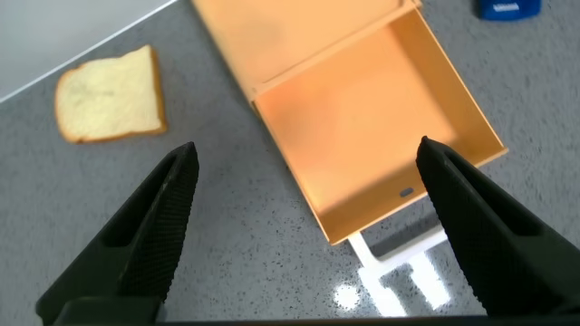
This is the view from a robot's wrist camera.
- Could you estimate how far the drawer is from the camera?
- 35.1 cm
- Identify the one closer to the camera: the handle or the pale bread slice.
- the handle
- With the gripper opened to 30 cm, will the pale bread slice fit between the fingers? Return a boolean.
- true
